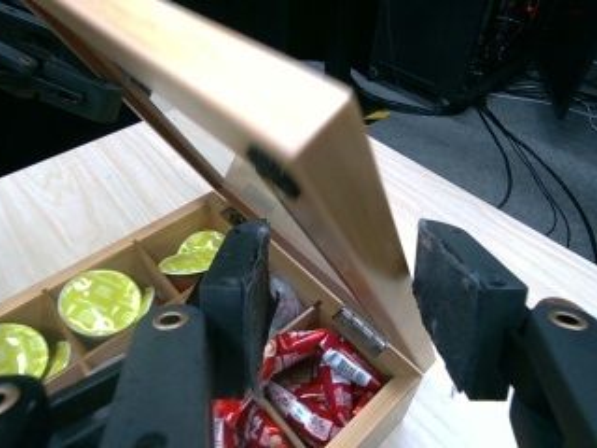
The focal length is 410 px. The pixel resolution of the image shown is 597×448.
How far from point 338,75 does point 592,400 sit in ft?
5.693

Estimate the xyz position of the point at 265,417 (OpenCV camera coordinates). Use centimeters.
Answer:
(-1.8, 11.0, 23.1)

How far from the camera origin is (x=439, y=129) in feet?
5.405

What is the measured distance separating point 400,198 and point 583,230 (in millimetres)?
1113

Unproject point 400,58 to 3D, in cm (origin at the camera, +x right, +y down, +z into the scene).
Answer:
(43.4, -70.3, 171.1)

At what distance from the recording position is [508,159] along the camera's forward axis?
1.506 metres

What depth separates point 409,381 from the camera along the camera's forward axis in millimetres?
238

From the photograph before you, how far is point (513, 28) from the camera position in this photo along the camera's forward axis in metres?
1.710

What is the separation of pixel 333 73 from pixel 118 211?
1.396 m

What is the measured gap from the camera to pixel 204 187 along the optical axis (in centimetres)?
47.9

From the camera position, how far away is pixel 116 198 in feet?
1.540

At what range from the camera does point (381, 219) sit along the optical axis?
78mm

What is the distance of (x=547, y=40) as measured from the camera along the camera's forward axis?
1.713 m

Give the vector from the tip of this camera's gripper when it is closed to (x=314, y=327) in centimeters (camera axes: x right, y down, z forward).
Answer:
(0.0, 6.5, 16.7)

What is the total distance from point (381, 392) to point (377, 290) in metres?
0.164

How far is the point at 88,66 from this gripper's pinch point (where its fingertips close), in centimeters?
21.5

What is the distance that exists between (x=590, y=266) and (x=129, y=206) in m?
0.485

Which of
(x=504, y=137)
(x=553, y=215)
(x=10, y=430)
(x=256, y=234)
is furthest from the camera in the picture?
(x=504, y=137)

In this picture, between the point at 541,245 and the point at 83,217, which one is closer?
the point at 541,245

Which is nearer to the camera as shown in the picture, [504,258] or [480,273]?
[480,273]

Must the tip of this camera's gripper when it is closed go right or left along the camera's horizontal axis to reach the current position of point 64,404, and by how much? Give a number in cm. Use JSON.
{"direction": "left", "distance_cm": 4.5}

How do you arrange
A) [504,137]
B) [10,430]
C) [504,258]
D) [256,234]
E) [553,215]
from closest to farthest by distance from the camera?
[10,430], [256,234], [504,258], [553,215], [504,137]

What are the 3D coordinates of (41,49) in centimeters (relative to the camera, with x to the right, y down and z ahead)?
(-15.7, -10.7, 25.0)

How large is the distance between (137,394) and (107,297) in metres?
0.275

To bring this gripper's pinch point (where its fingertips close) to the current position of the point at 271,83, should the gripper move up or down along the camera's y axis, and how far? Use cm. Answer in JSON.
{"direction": "up", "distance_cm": 2.6}

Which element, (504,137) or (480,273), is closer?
(480,273)

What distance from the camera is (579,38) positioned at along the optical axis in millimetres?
1413
